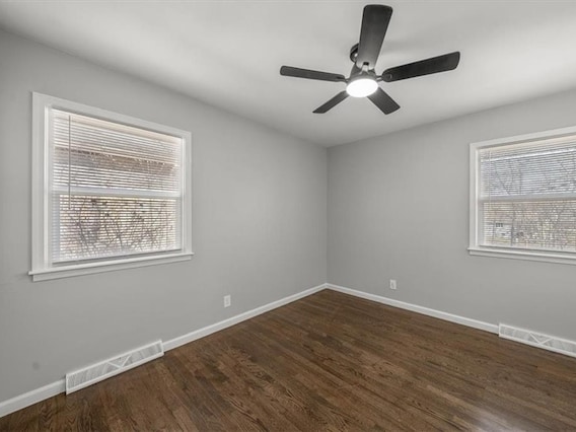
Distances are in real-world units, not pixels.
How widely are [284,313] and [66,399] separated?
2103 mm

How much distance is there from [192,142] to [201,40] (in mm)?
1066

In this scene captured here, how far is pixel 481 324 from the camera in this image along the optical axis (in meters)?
2.71

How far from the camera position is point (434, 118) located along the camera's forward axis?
116 inches

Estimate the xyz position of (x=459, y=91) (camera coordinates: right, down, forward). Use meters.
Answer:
(1.69, -1.21, 2.32)

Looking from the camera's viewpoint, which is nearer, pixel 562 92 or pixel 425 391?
pixel 425 391

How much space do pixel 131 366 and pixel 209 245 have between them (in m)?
1.23

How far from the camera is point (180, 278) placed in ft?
8.49

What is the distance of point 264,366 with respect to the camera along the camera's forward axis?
2.19 meters

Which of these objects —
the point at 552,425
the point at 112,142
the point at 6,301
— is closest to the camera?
the point at 552,425

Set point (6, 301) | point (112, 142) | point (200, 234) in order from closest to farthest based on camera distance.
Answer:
1. point (6, 301)
2. point (112, 142)
3. point (200, 234)

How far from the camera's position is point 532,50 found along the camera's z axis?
1.72m

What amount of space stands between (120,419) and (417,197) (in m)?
3.63

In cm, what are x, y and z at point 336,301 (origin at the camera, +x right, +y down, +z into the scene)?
(75, 130, 370)

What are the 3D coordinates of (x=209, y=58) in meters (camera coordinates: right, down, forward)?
(-0.61, -1.25, 2.00)

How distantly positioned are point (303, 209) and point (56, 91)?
2.97 m

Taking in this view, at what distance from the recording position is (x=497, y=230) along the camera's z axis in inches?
105

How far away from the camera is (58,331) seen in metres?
1.95

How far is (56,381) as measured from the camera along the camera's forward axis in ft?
6.35

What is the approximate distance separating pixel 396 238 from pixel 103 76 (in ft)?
12.1

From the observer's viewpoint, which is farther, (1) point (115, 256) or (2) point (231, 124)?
(2) point (231, 124)

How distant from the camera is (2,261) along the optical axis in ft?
5.76

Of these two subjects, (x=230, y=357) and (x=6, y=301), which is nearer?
(x=6, y=301)
